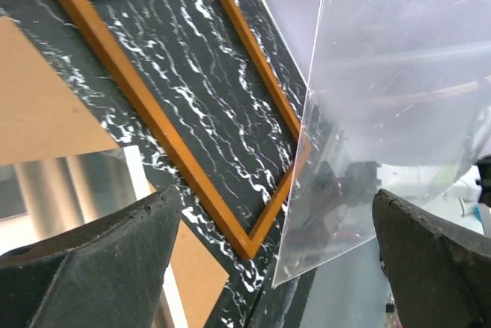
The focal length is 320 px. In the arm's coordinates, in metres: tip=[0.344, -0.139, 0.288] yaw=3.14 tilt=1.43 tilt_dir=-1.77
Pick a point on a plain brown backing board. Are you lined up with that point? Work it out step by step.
Plain brown backing board: at (29, 112)
Going straight down, the gripper lands at: (34, 246)
Error right in the image ≈ -0.041 m
Error up in the image ≈ 0.121 m
Image right, in the arm's axes = (cos(yaw), sin(yaw)) = (cos(3.14), sin(3.14)) = (-1.000, 0.002)
Image up, in the arm's axes = (-sin(yaw), cos(yaw)) = (-0.002, -1.000)
Move = error right × image right + error up × image up = -0.041 × (-1.000, 0.002) + 0.121 × (-0.002, -1.000) = (0.041, -0.121) m
Goal = tip + move = (0.344, -0.139) + (0.041, -0.121) = (0.385, -0.260) m
Distance to move = √(0.041² + (-0.121)²) = 0.128 m
Lined up (within 0.02 m)? 0.128 ≥ 0.02, so no
